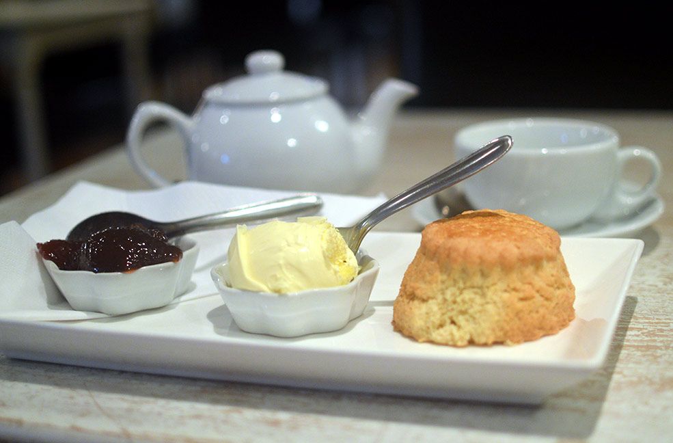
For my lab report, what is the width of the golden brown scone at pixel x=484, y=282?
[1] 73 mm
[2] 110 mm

1

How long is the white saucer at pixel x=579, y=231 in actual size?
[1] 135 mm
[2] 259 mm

1

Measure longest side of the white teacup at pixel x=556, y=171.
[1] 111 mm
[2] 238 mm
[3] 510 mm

1

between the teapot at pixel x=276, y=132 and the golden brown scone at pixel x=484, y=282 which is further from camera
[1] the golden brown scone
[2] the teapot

2

